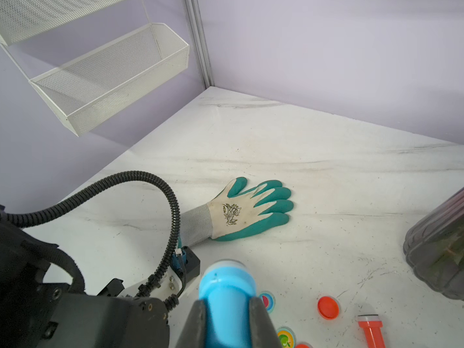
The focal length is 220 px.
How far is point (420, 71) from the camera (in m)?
0.42
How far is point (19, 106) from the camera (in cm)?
46.7
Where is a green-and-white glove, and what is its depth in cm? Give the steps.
Pixel: (239, 214)
Edges: (228, 183), (240, 238)
Size in the image = √((240 - 228)² + (238 - 183)²) = 56 px
Real size ≈ 11.1 cm
Depth = focal length × real size / size in the image = 220 × 11.1 / 56 = 43.6 cm
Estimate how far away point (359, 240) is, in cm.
35.1
